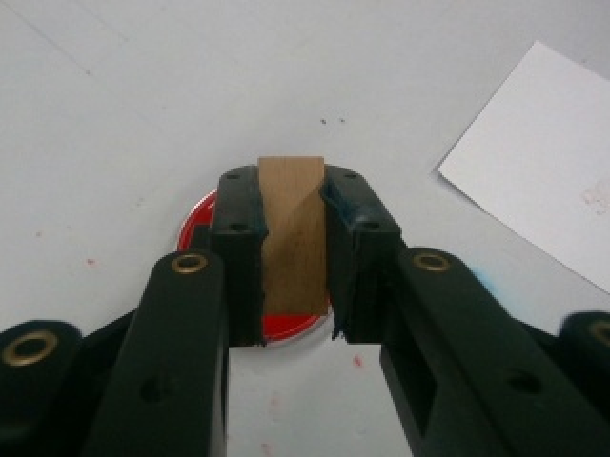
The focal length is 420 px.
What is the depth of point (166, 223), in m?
0.208
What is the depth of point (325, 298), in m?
0.097
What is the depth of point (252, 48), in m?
0.236
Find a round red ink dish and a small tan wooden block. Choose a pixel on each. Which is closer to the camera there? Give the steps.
Round red ink dish: at (284, 328), depth ≈ 17.6 cm
Small tan wooden block: at (290, 176), depth ≈ 9.9 cm
Compare the depths: 9.9 < 17.6
Closer to the camera: small tan wooden block
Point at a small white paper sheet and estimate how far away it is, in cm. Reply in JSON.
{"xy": [557, 160], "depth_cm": 20.7}
